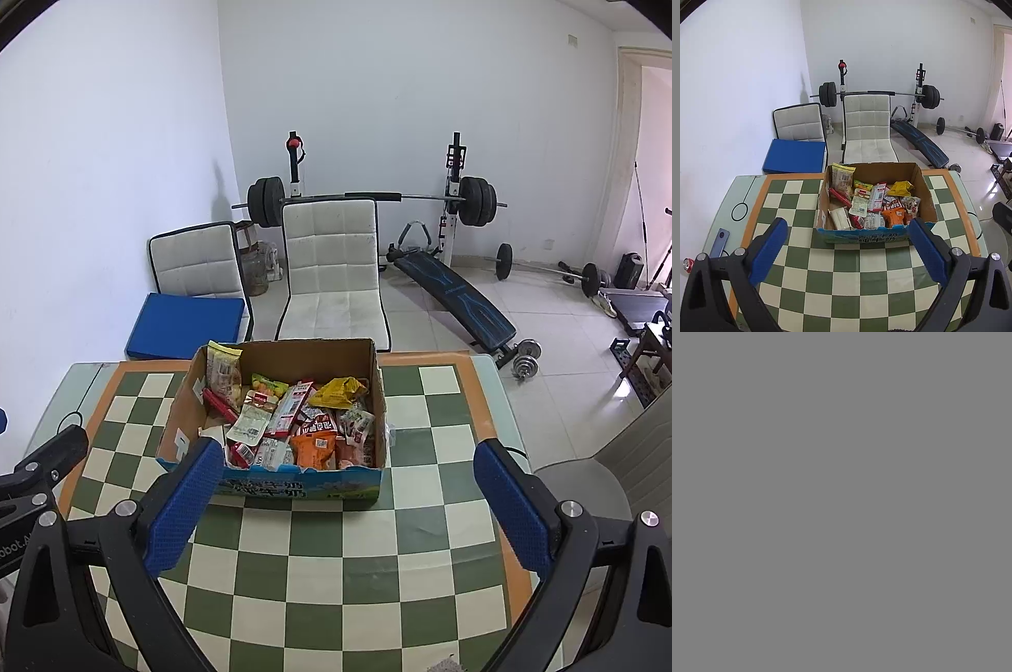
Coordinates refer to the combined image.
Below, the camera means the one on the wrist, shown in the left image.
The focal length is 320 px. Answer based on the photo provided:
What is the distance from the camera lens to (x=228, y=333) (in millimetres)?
1271

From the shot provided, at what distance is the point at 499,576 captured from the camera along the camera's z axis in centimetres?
34.6

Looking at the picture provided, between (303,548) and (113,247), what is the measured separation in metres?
1.237

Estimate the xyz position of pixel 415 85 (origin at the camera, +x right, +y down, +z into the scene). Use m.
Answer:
(0.538, -1.784, 1.690)

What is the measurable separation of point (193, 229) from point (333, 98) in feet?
4.776

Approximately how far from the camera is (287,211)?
4.531 ft

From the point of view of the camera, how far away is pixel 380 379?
1.778 ft

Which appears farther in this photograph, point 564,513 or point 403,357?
point 403,357

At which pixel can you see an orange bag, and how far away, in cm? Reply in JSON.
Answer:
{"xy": [313, 447], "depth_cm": 51.9}

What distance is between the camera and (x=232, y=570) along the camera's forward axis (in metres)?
0.387

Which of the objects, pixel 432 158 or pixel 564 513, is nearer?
pixel 564 513

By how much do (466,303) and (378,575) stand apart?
5.688ft

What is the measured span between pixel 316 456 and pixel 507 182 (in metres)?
2.530

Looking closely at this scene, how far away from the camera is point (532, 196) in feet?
6.885

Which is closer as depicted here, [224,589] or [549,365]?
[224,589]

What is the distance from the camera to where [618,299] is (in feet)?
6.686

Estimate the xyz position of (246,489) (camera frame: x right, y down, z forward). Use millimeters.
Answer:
(-147, 247, 464)

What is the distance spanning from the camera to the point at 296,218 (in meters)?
1.398
